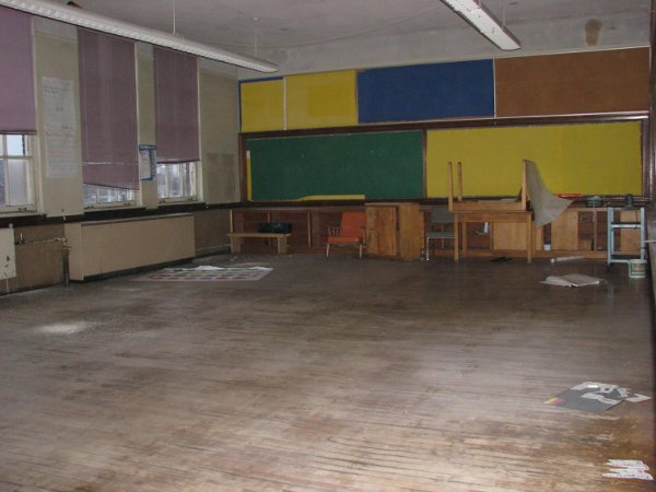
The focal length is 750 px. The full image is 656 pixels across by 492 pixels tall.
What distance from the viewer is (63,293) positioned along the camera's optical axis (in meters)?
8.88

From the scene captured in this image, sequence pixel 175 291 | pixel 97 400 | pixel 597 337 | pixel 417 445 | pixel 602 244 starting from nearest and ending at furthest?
pixel 417 445
pixel 97 400
pixel 597 337
pixel 175 291
pixel 602 244

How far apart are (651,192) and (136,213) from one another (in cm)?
738

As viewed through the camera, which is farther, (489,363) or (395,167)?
(395,167)

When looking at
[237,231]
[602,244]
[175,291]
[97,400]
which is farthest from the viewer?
[237,231]

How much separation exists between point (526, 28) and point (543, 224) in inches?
118

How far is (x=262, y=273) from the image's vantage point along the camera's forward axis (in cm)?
1017

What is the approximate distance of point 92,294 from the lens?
8.73 metres

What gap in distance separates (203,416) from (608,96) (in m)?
8.84

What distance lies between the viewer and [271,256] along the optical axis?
12.5 meters

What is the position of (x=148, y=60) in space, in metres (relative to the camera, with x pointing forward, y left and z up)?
(10.95, 2.64, 2.72)

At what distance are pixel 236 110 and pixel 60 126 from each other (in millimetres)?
4400

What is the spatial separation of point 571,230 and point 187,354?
7226 millimetres

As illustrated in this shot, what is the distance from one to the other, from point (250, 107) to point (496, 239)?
4940 mm

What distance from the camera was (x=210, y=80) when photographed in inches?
493

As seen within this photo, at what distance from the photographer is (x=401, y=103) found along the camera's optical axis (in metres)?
12.0

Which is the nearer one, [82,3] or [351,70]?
[82,3]

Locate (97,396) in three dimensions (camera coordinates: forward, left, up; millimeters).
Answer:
(4629, 1428, -933)

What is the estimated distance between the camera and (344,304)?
7.68 m

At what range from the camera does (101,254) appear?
9859mm

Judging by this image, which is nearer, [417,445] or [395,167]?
[417,445]

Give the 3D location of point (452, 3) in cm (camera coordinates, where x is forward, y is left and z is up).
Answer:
(775, -129, 251)

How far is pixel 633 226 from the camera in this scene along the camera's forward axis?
31.2 feet
